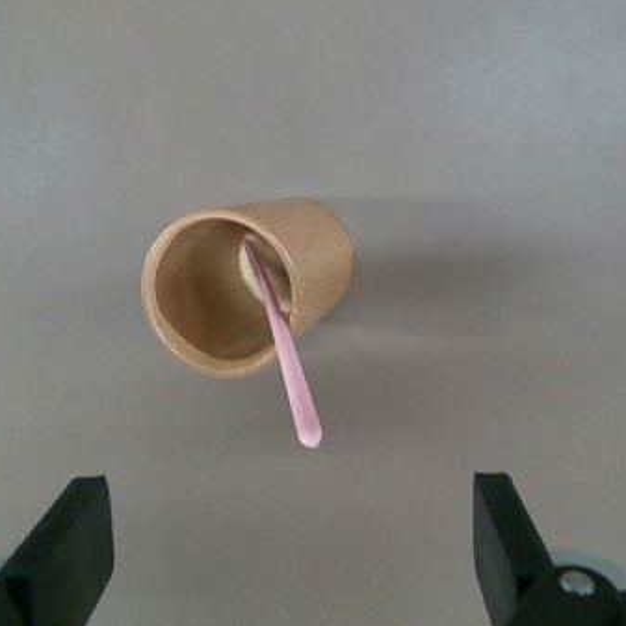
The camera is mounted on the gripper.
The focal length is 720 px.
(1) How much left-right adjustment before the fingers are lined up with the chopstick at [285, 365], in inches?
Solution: Left 0.4in.
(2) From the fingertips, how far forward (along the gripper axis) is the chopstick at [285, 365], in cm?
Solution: 14.9cm.
